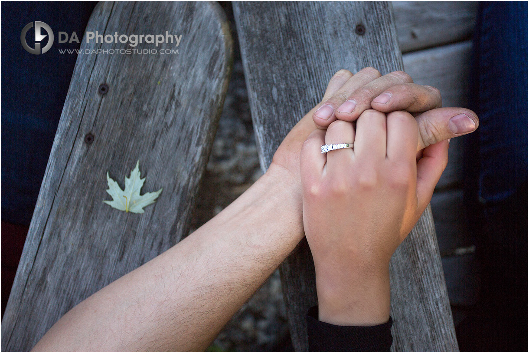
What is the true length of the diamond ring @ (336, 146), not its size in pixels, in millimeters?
20 millimeters
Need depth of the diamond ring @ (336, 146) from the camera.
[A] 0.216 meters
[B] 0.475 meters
[A]
